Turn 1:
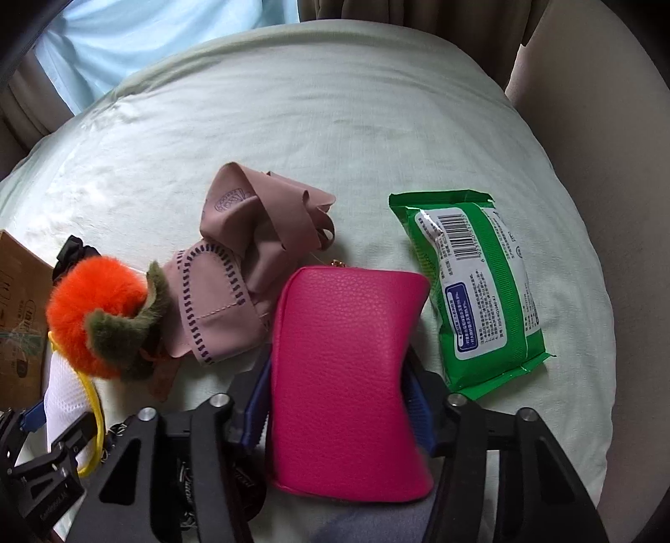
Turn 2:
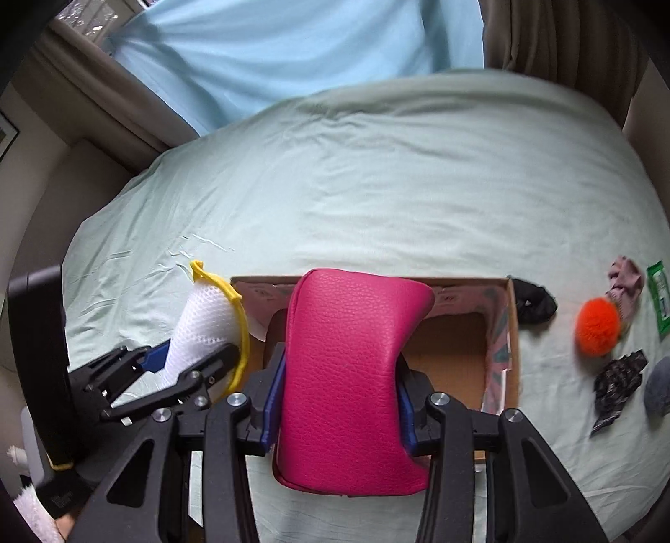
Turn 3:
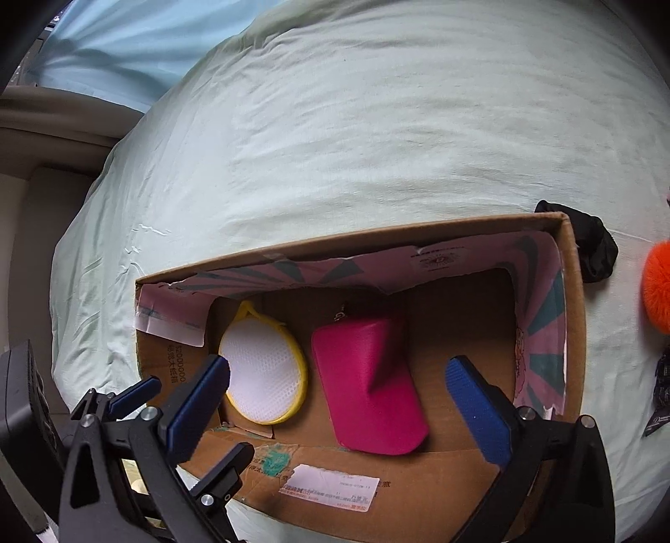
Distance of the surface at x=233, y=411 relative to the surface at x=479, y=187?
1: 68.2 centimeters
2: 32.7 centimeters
2
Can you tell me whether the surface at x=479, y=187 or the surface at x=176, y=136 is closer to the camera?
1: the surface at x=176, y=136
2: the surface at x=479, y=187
2
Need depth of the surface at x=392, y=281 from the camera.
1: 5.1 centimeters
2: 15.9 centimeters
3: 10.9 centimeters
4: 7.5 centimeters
2
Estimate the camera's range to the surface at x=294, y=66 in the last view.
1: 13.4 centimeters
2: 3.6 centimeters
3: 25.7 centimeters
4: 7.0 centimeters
3
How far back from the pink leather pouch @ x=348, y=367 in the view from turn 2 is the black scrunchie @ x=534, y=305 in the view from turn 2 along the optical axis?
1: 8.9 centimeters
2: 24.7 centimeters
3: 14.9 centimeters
3
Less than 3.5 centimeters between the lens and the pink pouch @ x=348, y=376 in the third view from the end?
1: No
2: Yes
1
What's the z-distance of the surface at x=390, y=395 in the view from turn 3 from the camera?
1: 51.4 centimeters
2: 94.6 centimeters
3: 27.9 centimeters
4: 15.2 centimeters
4
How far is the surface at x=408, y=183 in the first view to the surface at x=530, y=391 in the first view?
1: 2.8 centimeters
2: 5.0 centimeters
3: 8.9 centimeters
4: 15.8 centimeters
4
